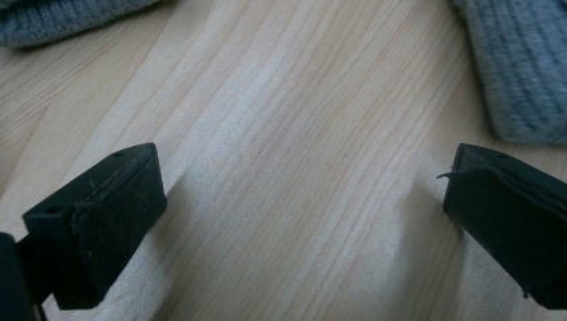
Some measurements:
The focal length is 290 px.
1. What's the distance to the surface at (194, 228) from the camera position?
9 cm
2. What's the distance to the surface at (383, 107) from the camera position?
11 cm
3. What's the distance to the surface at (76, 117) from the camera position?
11 cm
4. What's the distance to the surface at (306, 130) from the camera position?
11 cm
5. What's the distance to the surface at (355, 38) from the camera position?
13 cm
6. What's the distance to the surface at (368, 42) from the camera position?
12 cm
